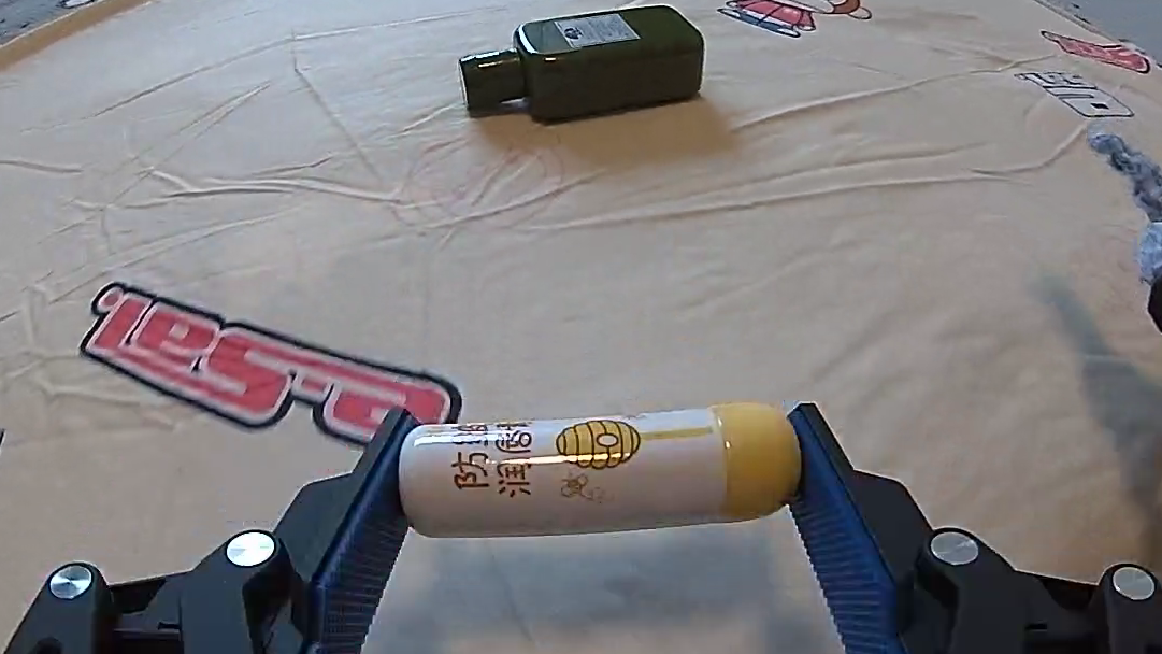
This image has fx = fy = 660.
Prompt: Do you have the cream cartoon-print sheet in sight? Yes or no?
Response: yes

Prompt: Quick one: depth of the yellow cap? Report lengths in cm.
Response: approximately 9.8 cm

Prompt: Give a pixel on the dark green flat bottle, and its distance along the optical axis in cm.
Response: [588, 59], 26.7 cm

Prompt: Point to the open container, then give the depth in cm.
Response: not found

